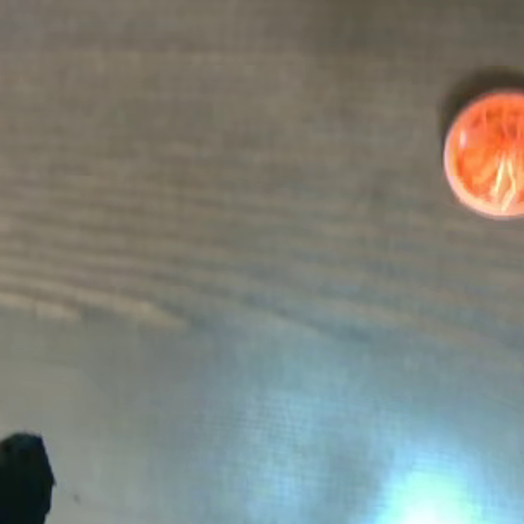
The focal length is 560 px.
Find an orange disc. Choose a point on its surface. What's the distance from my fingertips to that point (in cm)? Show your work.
Where the fingertips would meet: at (301, 464), depth ≈ 9.5 cm
Orange disc: at (505, 138), depth ≈ 24.3 cm
Forward = object depth - fingertip depth = 24.3 - 9.5 = 14.8 cm
Right of the fingertips ≈ 8.7 cm
Down from the fingertips ≈ -8.9 cm
Straight-line distance = √(forward² + right² + down²) = √(14.8² + 8.7² + (-8.9)²) = 19.3 cm
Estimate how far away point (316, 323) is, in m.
0.288
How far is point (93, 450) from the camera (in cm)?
31.5
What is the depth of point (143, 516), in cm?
31.5
